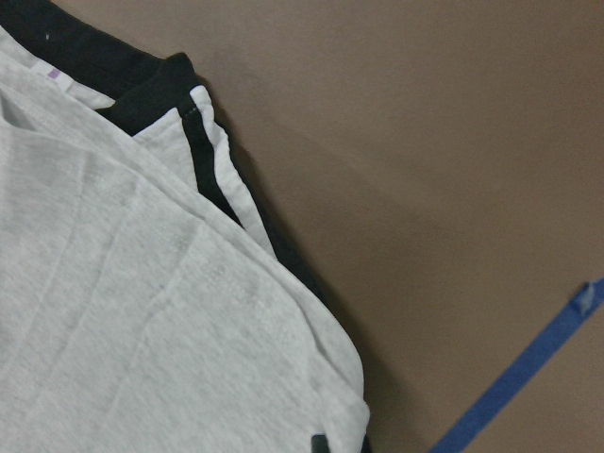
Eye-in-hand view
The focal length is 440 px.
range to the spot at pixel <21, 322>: 9 in
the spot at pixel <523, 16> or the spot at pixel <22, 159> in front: the spot at pixel <523, 16>
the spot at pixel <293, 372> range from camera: 8 in
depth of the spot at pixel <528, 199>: 7 in
